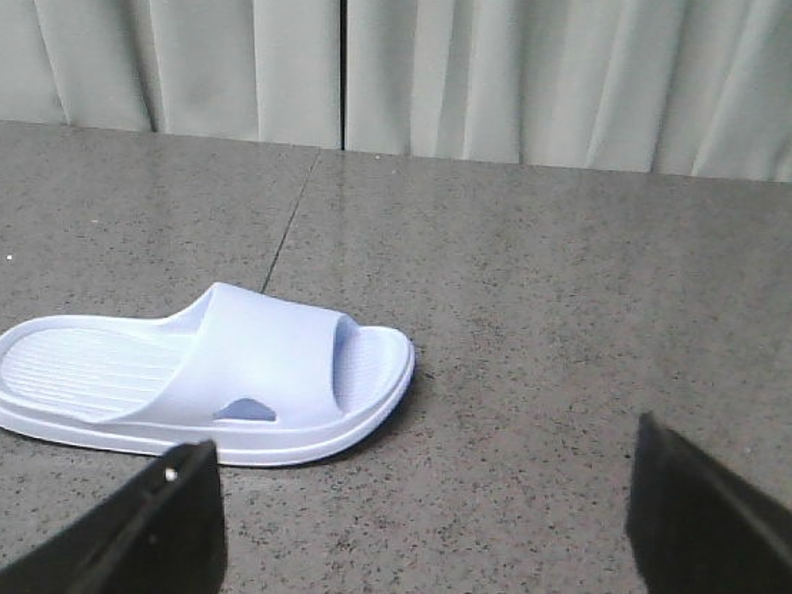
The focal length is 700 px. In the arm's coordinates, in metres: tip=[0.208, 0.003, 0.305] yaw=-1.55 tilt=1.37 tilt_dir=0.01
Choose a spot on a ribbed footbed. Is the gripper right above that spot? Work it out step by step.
Ribbed footbed: pixel (89, 372)
Going straight down, the gripper lands: below the image
Offset right in the image: about -0.179 m
Offset up in the image: about 0.230 m
Image right, in the arm's axes = (cos(yaw), sin(yaw)) = (cos(-1.55), sin(-1.55)) = (0.021, -1.000)
Image up, in the arm's axes = (-sin(yaw), cos(yaw)) = (1.000, 0.021)
Move = offset right * image right + offset up * image up = -0.179 * (0.021, -1.000) + 0.230 * (1.000, 0.021) = (0.226, 0.184) m
Target = tip + move = (0.208, 0.003) + (0.226, 0.184) = (0.434, 0.187) m
Distance to move = sqrt(0.226^2 + 0.184^2) = 0.291 m
Lined up (within 0.02 m)? 0.291 >= 0.02, so no
